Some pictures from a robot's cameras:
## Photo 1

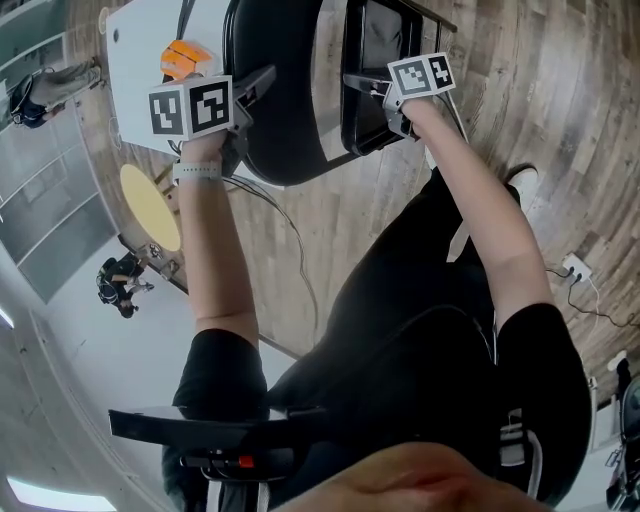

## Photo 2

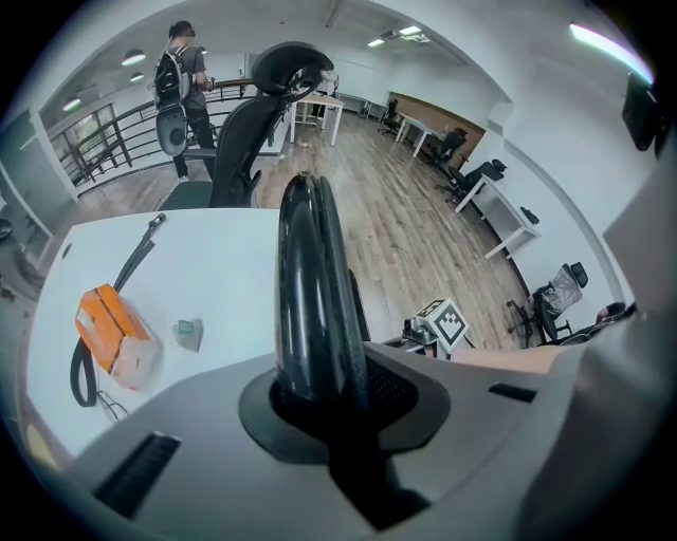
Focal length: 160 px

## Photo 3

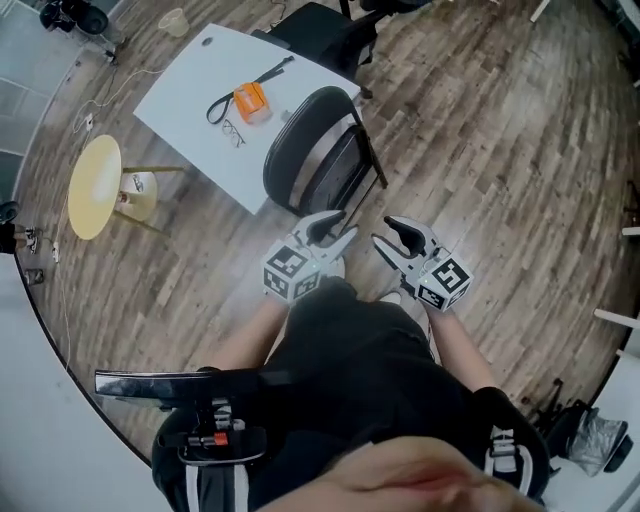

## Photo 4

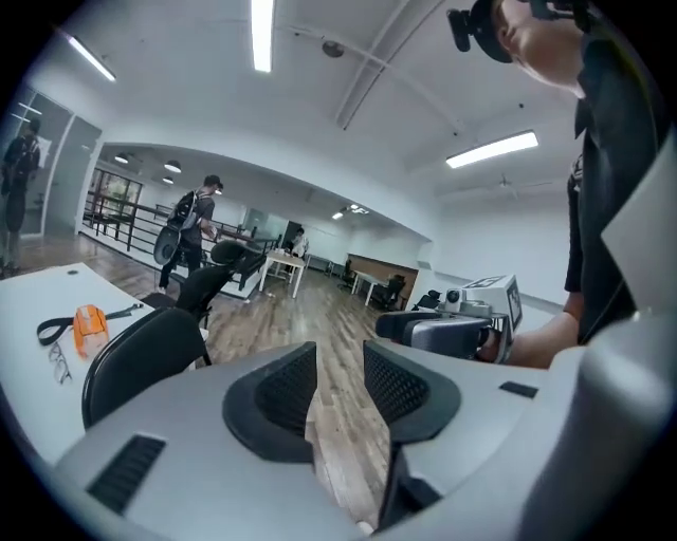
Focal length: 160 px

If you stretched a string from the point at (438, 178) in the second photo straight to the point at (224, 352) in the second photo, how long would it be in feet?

13.3 ft

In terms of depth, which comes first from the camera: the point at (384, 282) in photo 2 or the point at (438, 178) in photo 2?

The point at (384, 282) in photo 2

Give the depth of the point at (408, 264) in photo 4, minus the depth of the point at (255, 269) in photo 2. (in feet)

12.6 ft

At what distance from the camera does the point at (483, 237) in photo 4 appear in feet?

7.5 ft

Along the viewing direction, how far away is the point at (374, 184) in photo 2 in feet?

6.4 ft

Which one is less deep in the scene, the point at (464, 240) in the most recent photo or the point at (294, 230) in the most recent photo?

The point at (464, 240) in the most recent photo

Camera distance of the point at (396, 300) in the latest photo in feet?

13.4 ft

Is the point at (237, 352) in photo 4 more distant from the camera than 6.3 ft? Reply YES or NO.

NO

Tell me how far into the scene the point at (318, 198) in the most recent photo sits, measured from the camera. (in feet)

18.5 ft

